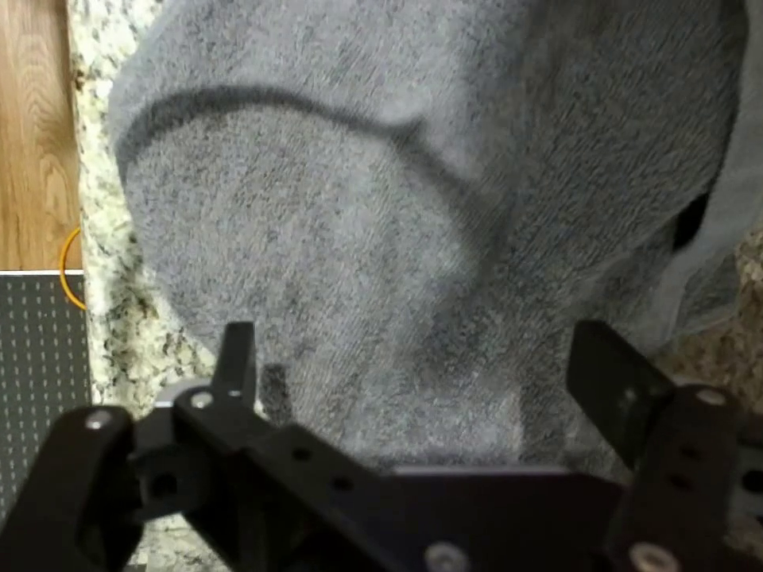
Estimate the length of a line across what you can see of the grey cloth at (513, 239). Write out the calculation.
True span ≈ 23.1 cm
Opposite edges: (137, 239), (743, 239)
Span in the image = 743 - 137 = 606 px
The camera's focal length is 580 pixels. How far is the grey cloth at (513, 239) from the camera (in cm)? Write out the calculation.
Distance = focal length × true span / span in the image = 580 × 23.1 / 606 = 22.1 cm
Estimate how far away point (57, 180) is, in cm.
107.7
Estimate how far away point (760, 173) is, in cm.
19.9
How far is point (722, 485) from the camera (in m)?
0.084
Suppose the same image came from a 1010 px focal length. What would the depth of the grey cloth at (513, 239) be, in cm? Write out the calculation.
Distance = focal length × true span / span in the image = 1010 × 23.1 / 606 = 38.5 cm
